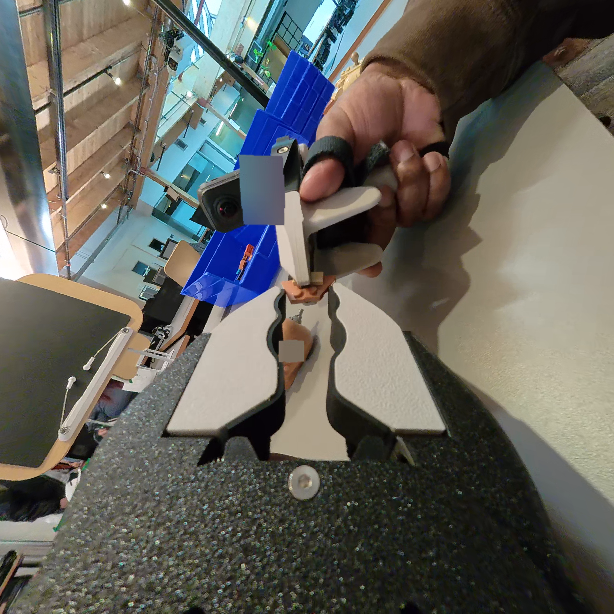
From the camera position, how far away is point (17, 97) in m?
2.007

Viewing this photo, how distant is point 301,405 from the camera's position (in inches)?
9.12

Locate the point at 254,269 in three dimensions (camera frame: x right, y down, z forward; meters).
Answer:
(-0.087, -0.062, 0.425)

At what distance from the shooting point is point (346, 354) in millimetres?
85

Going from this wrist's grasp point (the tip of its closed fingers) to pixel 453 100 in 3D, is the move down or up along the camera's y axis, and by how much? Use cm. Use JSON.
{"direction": "up", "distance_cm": 13.3}

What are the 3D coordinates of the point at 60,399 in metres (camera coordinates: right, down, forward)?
(-0.438, 0.164, 0.458)

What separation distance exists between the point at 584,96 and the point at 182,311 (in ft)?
8.383

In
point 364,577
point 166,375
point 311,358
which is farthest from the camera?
point 311,358

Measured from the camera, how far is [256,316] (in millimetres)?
102

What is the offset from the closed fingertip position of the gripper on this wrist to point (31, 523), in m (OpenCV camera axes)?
(-4.496, 3.550, 4.066)

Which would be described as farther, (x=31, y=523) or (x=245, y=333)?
(x=31, y=523)

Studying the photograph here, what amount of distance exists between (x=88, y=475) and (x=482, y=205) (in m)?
0.233

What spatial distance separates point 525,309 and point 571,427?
5.4 centimetres

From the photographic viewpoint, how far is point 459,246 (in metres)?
0.177

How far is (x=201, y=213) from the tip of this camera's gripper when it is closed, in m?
3.537

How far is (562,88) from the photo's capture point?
0.170 metres

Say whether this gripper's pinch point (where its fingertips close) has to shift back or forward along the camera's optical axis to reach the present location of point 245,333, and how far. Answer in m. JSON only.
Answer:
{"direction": "back", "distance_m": 0.050}

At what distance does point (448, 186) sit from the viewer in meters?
0.175

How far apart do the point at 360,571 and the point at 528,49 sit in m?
0.304

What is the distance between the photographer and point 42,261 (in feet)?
12.998

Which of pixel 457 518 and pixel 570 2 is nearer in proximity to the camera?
pixel 457 518

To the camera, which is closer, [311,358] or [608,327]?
[608,327]

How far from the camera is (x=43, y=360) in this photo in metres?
0.472

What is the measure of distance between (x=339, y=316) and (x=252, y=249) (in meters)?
0.621

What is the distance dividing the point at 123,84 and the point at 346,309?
7364mm

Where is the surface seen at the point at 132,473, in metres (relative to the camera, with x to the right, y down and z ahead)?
(-0.037, 0.035, 0.055)

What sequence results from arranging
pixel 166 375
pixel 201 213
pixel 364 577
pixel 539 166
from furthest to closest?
pixel 201 213 > pixel 539 166 > pixel 166 375 > pixel 364 577
